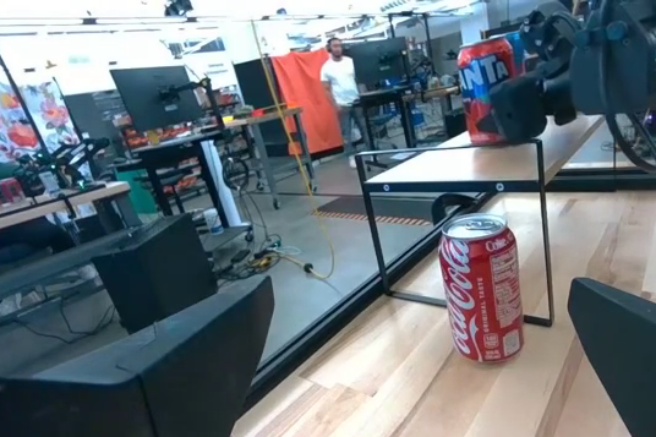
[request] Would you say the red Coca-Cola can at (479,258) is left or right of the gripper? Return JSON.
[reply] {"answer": "right"}
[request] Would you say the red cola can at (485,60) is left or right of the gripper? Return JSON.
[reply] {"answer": "right"}
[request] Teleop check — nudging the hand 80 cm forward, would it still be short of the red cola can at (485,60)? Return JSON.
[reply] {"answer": false}
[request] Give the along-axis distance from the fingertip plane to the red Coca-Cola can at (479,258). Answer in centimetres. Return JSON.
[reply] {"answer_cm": 18.5}
